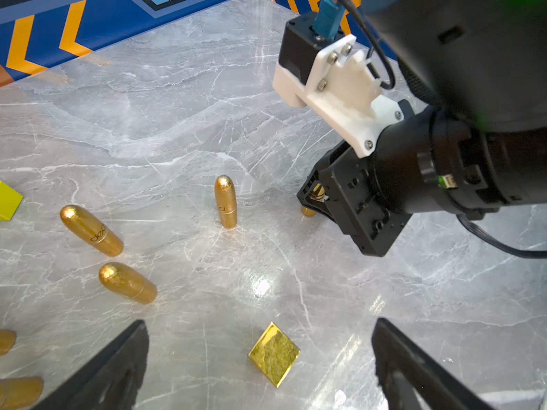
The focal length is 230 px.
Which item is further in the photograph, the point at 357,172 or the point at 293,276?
the point at 293,276

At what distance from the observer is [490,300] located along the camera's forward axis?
0.237m

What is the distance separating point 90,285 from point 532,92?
30.4cm

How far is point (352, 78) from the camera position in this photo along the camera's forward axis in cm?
14.6

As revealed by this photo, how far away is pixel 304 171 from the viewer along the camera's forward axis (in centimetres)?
29.7

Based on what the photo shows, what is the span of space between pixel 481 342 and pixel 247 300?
21.4cm

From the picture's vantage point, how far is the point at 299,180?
289 millimetres

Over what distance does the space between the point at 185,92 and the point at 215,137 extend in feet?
0.351

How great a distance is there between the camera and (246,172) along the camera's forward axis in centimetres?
28.8

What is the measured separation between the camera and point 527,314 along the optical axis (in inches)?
9.24

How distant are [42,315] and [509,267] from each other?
45.8cm

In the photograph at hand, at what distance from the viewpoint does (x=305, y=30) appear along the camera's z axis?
0.147m

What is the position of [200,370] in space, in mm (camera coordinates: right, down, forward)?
(-60, 127, 188)

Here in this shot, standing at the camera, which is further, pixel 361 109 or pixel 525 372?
pixel 525 372

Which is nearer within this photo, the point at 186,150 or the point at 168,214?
the point at 168,214

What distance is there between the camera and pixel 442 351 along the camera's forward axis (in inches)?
8.36

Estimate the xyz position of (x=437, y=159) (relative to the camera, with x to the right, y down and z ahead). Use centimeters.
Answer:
(8.3, -2.2, 12.1)

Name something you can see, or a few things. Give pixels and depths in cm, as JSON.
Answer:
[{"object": "small flat gold square", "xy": [275, 354], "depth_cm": 13.5}]
